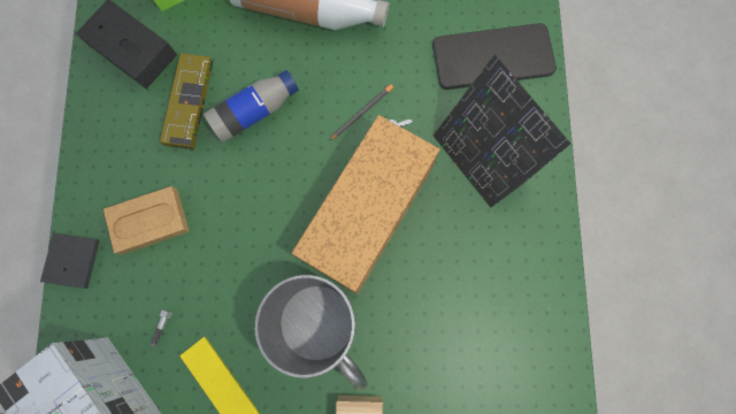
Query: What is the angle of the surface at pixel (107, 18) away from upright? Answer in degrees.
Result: 89
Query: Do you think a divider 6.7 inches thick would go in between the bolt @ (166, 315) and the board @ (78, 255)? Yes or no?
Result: No.
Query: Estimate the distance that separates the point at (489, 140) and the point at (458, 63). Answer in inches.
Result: 5.5
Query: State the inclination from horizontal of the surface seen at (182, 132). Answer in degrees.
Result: 0
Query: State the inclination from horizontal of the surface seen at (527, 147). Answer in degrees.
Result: 68
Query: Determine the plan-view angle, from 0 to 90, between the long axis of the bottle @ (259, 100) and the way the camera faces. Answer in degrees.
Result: 61
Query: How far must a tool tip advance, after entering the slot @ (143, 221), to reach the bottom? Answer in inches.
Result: 0.2
